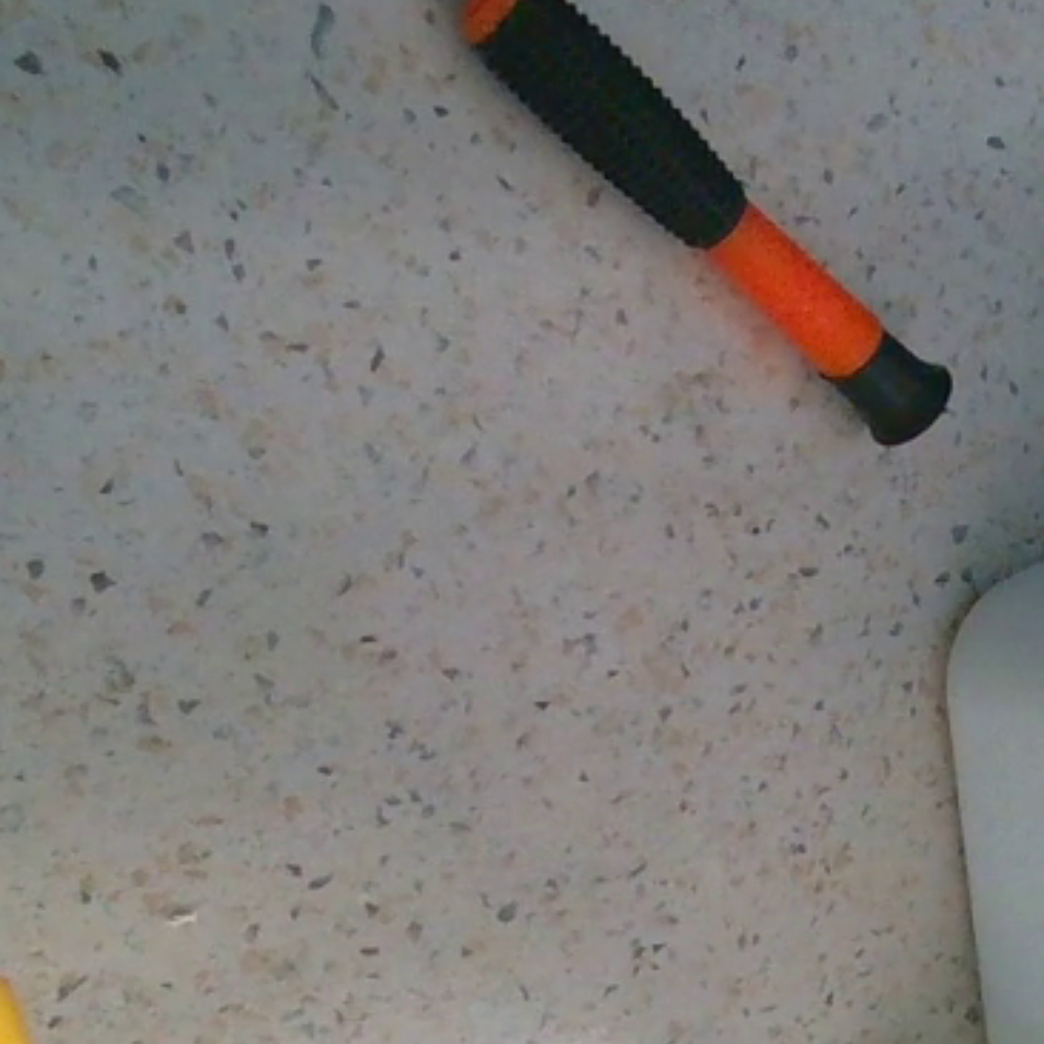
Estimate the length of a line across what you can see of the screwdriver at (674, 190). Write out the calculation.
True span ≈ 1.2 cm
Opposite edges: (650, 215), (712, 152)
Span in pixels = √((712 - 650)² + (215 - 152)²) = 88 px
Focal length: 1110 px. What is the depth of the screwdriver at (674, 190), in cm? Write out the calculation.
Distance from the camera = focal length · true span / span in pixels = 1110 · 1.2 / 88 = 15.1 cm
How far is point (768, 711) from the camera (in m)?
0.19
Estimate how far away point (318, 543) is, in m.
0.15
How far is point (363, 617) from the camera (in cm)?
15.3
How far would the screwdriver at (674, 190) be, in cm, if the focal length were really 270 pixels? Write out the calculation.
Distance from the camera = focal length · true span / span in pixels = 270 · 1.2 / 88 = 3.7 cm
